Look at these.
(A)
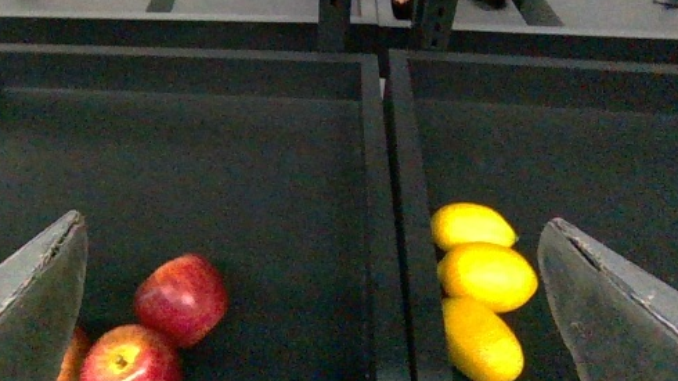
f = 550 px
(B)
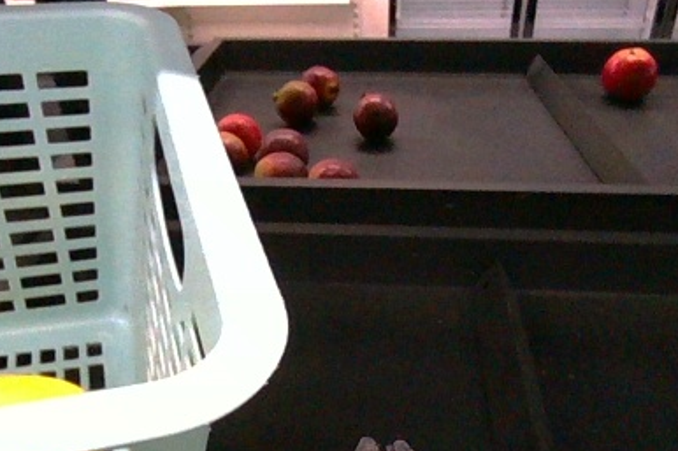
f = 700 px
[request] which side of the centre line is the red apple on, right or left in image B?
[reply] right
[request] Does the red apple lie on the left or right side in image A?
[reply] left
